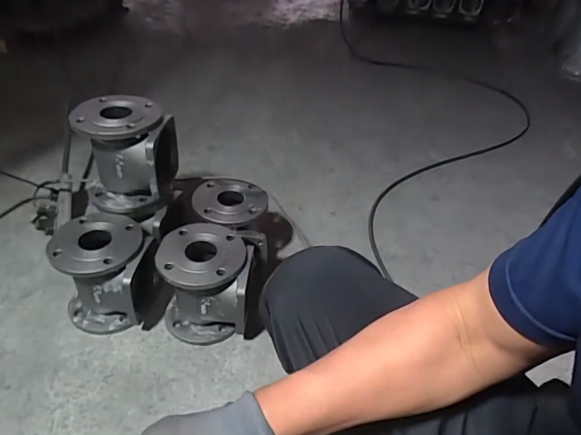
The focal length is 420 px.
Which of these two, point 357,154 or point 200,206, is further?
point 357,154

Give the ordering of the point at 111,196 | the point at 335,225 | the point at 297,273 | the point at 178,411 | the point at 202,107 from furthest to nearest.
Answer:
the point at 202,107
the point at 335,225
the point at 111,196
the point at 178,411
the point at 297,273

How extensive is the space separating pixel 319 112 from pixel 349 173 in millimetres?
225

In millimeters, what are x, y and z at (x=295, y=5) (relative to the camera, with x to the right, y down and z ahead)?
(18, -749, 1497)

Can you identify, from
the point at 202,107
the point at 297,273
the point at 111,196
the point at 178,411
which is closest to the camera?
the point at 297,273

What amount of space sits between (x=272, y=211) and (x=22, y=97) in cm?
79.6

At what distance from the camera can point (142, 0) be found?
1529mm

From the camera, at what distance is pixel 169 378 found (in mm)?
828

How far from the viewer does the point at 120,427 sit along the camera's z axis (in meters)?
0.755

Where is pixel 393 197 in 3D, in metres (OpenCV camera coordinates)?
(0.332, -0.064, 1.362)

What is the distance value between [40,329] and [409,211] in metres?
1.010

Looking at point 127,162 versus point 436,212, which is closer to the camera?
point 127,162

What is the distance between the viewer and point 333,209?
4.090 ft

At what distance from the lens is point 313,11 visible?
1.622m

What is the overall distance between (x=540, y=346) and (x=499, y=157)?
4.776 feet

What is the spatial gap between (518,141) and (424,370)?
169.2 cm

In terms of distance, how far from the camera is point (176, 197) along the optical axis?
96.8cm

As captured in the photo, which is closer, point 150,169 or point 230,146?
point 150,169

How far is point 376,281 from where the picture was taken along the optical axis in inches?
18.36

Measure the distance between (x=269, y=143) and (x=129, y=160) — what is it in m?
0.584

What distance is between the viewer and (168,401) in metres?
0.793

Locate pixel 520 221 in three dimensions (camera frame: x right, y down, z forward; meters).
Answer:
(0.704, 0.013, 1.299)

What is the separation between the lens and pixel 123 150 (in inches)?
31.39
